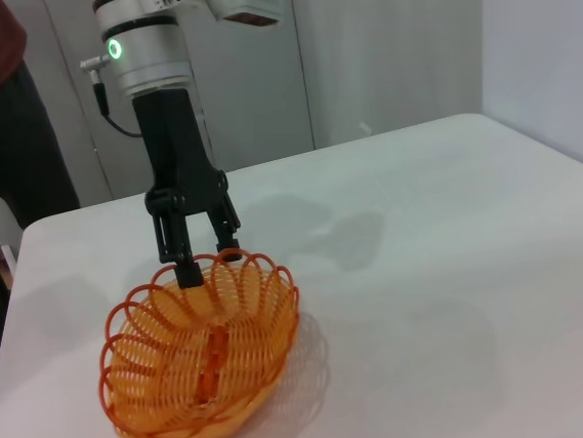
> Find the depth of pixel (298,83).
Roughly 2.09m
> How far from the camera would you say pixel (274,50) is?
Roughly 2.02m
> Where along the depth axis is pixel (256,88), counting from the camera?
Roughly 2.10m
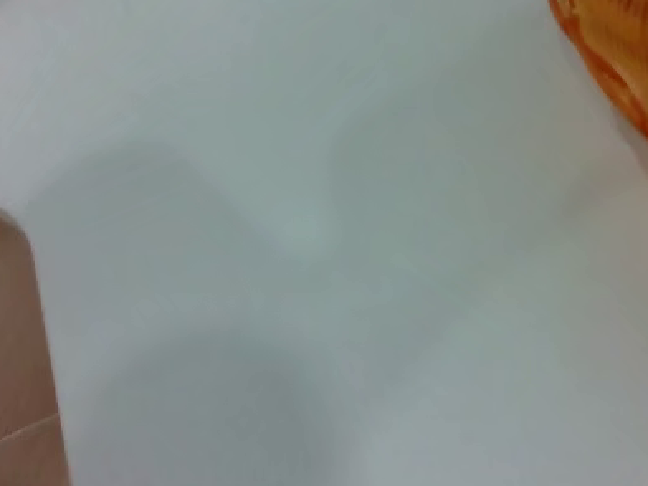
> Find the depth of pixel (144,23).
Roughly 0.40m
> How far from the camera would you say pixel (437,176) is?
Roughly 0.32m
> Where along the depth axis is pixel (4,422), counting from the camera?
Roughly 1.32m
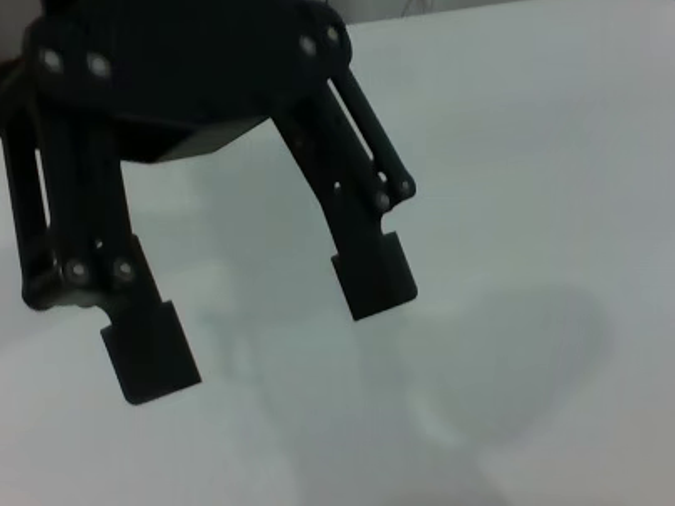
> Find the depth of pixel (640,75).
Roughly 0.64m
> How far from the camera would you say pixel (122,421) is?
Roughly 0.41m
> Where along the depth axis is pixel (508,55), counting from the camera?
Roughly 0.65m
